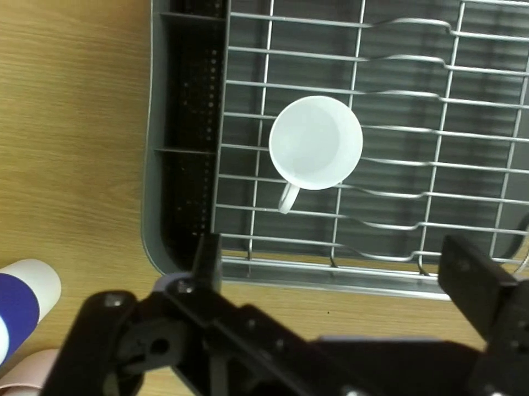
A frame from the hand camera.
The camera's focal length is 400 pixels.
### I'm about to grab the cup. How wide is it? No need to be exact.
approximately 3 inches

